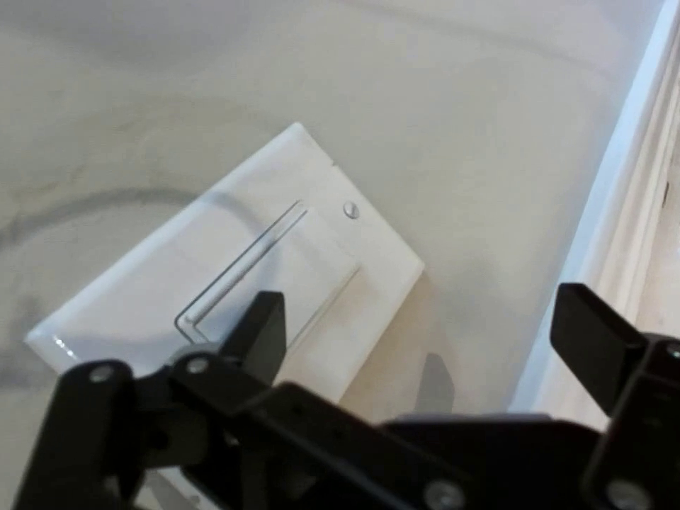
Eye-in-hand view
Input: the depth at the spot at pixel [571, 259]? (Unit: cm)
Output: Approximately 28.7 centimetres.
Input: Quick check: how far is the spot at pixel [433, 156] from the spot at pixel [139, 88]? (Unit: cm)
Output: Approximately 13.7 centimetres.
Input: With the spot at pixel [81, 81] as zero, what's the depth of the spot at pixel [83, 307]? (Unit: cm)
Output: Approximately -2.5 centimetres.
